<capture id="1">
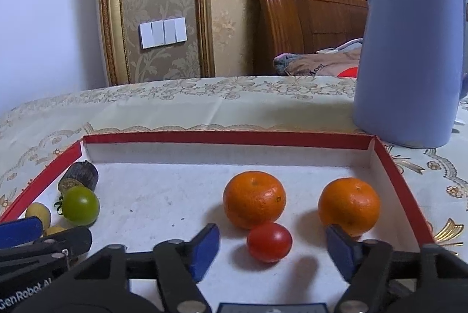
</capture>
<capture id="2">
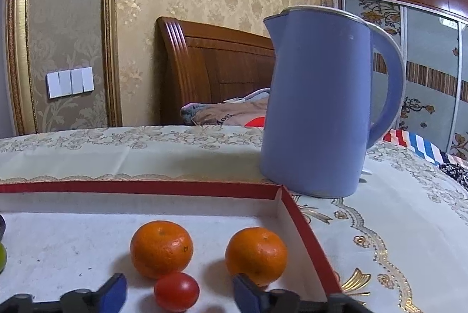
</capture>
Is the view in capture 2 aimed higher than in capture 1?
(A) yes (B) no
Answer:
(A) yes
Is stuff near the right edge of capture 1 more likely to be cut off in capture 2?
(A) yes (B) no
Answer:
(B) no
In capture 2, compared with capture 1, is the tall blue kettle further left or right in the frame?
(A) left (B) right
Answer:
(A) left
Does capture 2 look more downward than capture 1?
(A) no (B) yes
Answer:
(A) no
